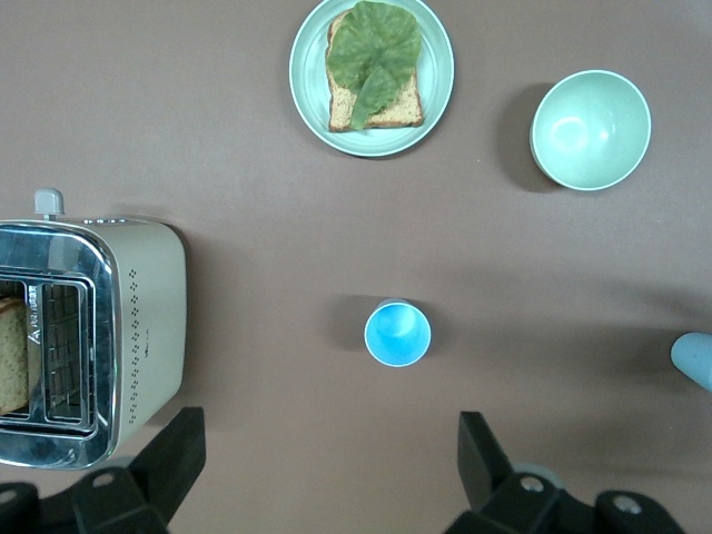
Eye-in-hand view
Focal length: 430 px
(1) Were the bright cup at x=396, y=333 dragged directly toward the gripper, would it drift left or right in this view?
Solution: left
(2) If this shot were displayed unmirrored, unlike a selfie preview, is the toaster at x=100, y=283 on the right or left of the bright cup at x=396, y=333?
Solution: left
